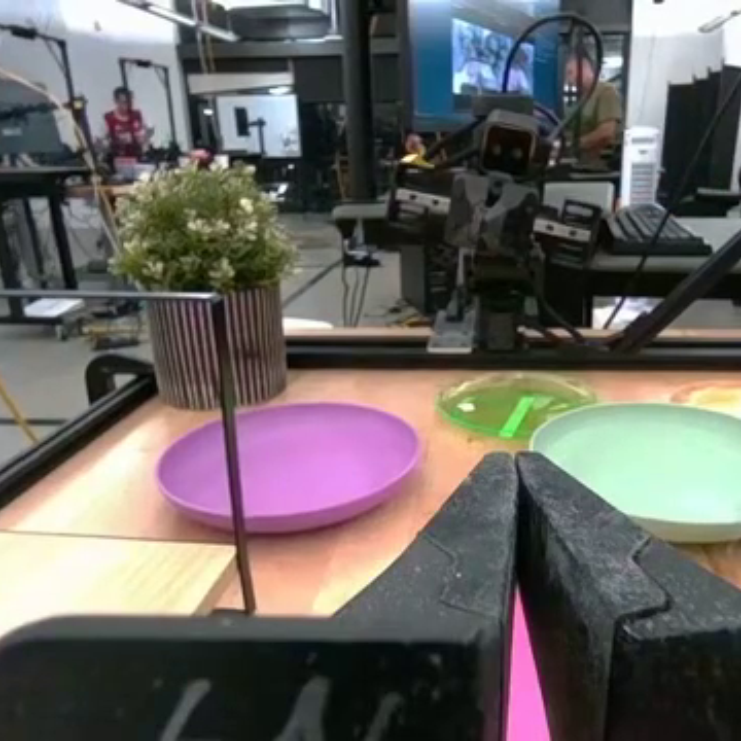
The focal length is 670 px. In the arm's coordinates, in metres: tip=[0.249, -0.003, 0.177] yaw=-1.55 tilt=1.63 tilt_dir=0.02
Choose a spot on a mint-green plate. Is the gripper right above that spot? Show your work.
Mint-green plate: pixel (709, 480)
Where the gripper would land: below the picture
Offset right in the picture ≈ 0.171 m
Offset up in the picture ≈ 0.353 m
Picture right, in the arm's axes = (cos(yaw), sin(yaw)) = (cos(-1.55), sin(-1.55)) = (0.021, -1.000)
Picture up, in the arm's axes = (-sin(yaw), cos(yaw)) = (1.000, 0.021)
Move = offset right × picture right + offset up × picture up = 0.171 × (0.021, -1.000) + 0.353 × (1.000, 0.021) = (0.357, -0.164) m
Target = tip + move = (0.249, -0.003) + (0.357, -0.164) = (0.606, -0.167) m
Distance to move = √(0.357² + (-0.164)²) = 0.393 m
Lined up (within 0.02 m)? 0.393 ≥ 0.02, so no
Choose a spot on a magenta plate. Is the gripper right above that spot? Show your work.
Magenta plate: pixel (330, 453)
Where the gripper would land: below the picture
Offset right in the picture ≈ -0.118 m
Offset up in the picture ≈ 0.403 m
Picture right, in the arm's axes = (cos(yaw), sin(yaw)) = (cos(-1.55), sin(-1.55)) = (0.021, -1.000)
Picture up, in the arm's axes = (-sin(yaw), cos(yaw)) = (1.000, 0.021)
Move = offset right × picture right + offset up × picture up = -0.118 × (0.021, -1.000) + 0.403 × (1.000, 0.021) = (0.401, 0.126) m
Target = tip + move = (0.249, -0.003) + (0.401, 0.126) = (0.650, 0.123) m
Distance to move = √(0.401² + 0.126²) = 0.420 m
Lined up (within 0.02 m)? 0.420 ≥ 0.02, so no
